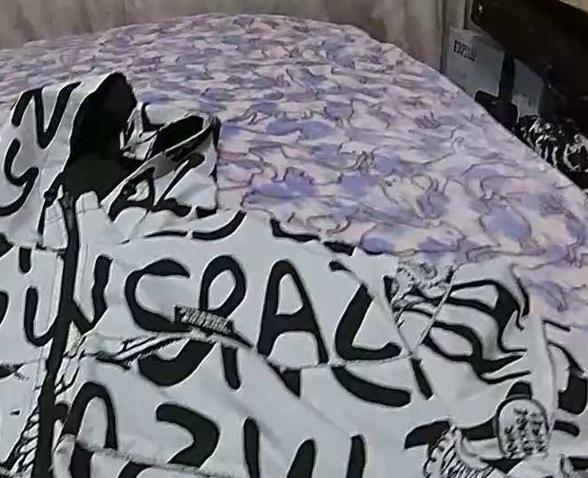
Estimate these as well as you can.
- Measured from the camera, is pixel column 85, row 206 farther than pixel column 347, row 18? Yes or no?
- No.
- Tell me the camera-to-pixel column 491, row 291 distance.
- 40.9 centimetres.
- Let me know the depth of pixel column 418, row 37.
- 137.7 centimetres.
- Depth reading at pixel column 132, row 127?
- 59.5 centimetres.
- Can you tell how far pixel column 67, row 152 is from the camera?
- 60.0 centimetres.
